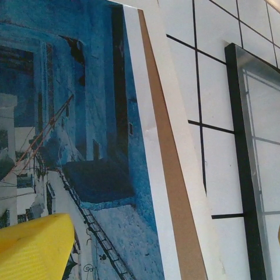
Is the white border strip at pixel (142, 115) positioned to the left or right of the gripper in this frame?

Left.

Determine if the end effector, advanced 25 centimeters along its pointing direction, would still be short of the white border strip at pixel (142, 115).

No.

